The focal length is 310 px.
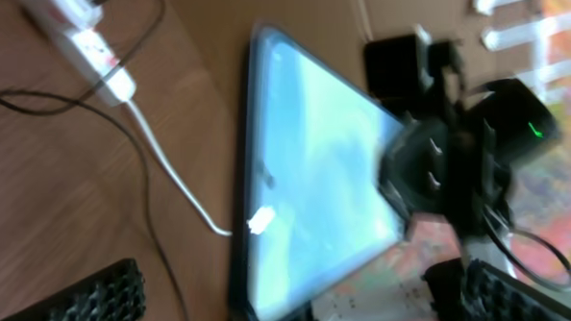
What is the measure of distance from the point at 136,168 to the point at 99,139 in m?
0.070

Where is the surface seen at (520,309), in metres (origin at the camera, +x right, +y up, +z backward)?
(0.055, -0.035, -0.070)

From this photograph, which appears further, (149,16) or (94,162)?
(149,16)

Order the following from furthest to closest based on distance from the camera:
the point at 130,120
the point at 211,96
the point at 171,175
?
the point at 211,96
the point at 171,175
the point at 130,120

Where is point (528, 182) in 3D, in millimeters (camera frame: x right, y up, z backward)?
(831, -74, -1033)

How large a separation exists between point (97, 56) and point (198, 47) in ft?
1.429

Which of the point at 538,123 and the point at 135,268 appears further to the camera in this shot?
the point at 538,123

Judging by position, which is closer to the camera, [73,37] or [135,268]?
[135,268]

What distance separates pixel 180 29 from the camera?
0.780 metres

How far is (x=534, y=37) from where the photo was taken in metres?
0.789

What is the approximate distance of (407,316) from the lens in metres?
0.469

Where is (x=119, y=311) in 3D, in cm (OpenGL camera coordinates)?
(-4.3, -4.0, -8.2)

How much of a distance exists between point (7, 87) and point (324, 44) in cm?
67.0

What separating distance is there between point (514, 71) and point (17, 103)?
3.474 feet

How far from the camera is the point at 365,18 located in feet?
2.585

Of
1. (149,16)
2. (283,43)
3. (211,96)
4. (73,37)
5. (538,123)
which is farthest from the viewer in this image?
(211,96)

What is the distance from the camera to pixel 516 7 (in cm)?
75.5

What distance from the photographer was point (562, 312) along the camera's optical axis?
0.064 meters

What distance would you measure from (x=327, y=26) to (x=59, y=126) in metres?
0.644

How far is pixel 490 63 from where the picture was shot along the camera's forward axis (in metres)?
0.831

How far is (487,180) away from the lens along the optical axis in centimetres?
20.2

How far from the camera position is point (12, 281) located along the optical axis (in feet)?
0.921

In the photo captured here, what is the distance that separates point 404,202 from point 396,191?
0.013 m
